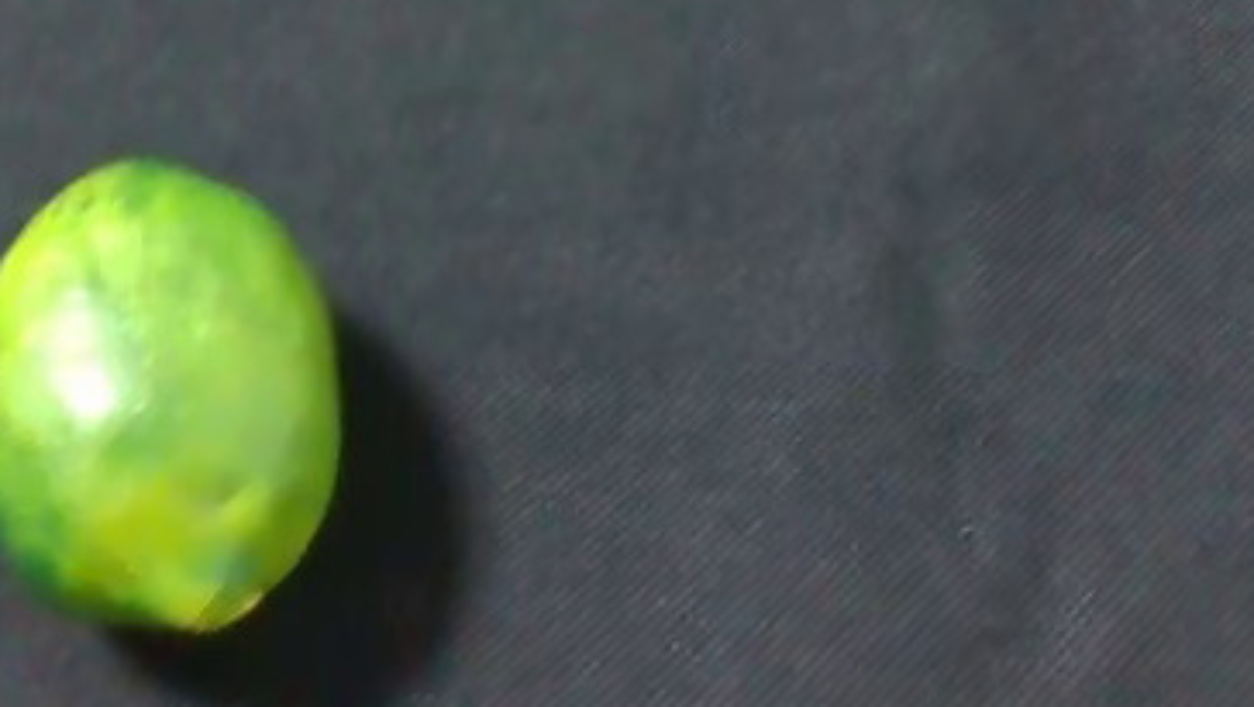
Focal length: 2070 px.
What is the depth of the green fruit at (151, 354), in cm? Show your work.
Physical span ≈ 7.9 cm
Opposite edges: (151, 163), (151, 622)
Span in pixels = 622 - 163 = 459 px
Depth = focal length · physical span / span in pixels = 2070 · 7.9 / 459 = 35.6 cm
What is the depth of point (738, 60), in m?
0.431
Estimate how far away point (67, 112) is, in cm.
42.6
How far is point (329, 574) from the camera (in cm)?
37.3
